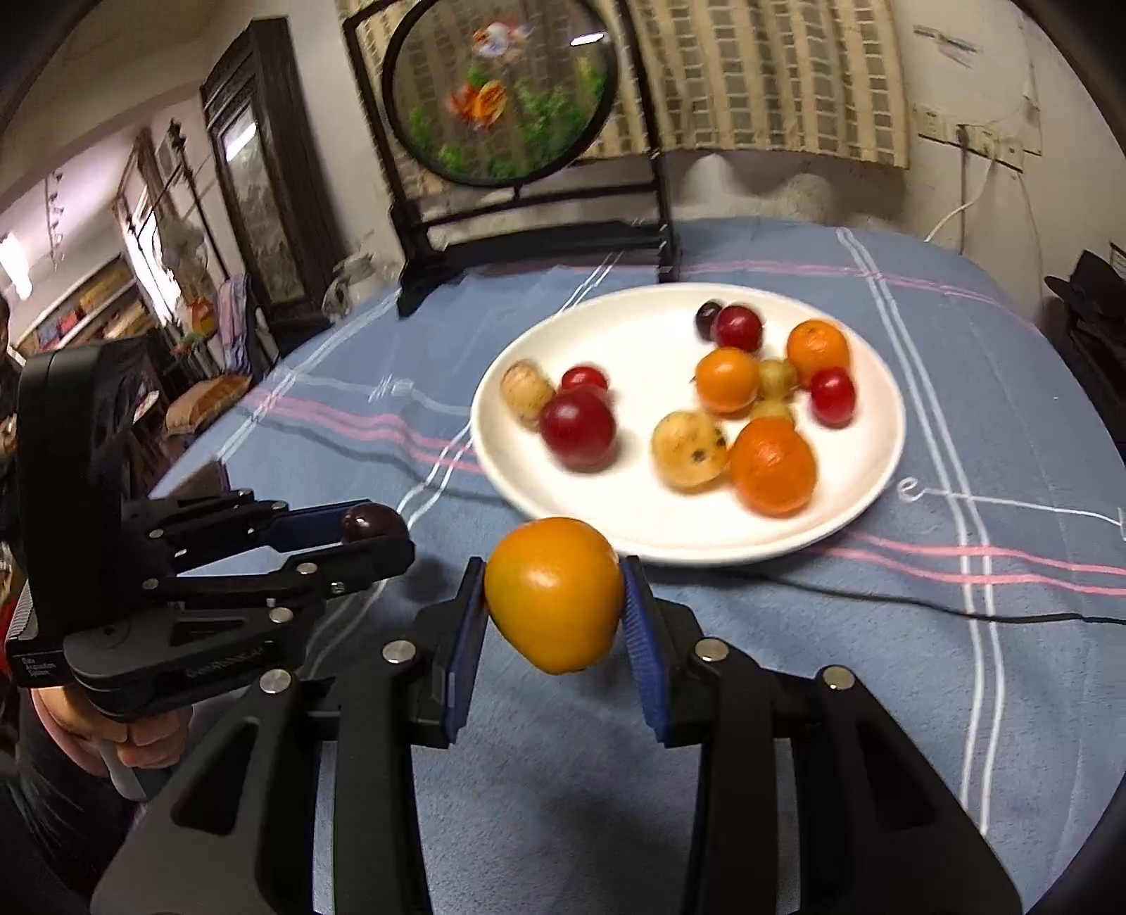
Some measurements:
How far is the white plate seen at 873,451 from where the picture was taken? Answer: about 17.8 centimetres
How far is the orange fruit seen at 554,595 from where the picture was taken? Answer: about 9.7 centimetres
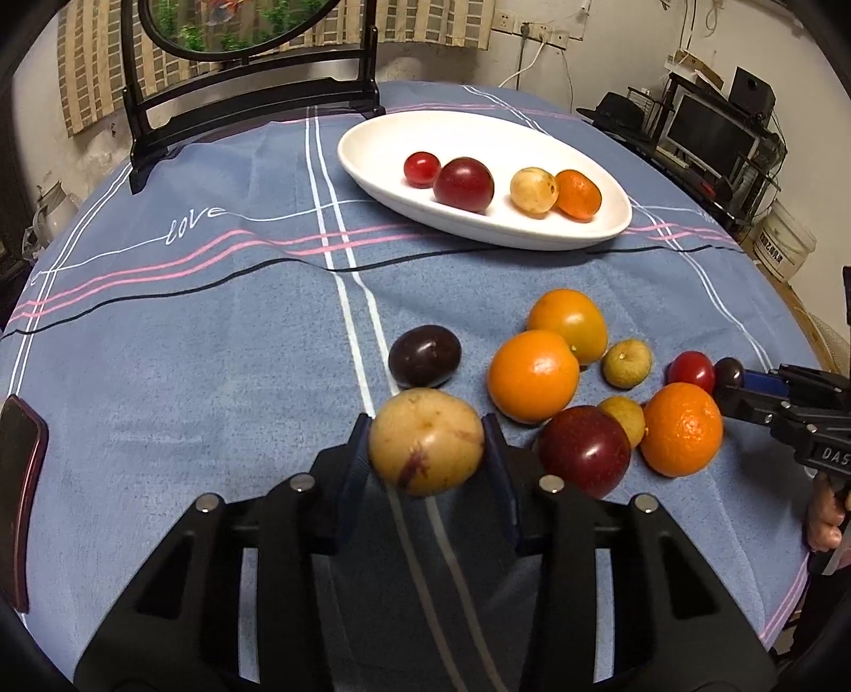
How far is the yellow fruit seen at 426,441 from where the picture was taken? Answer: about 9.7 centimetres
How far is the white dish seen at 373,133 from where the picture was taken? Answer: about 26.5 centimetres
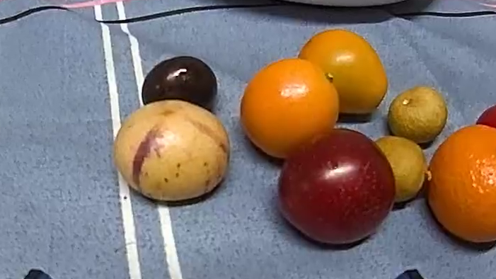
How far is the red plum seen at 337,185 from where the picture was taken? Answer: about 13.0 centimetres
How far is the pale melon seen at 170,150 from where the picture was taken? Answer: about 14.2 centimetres
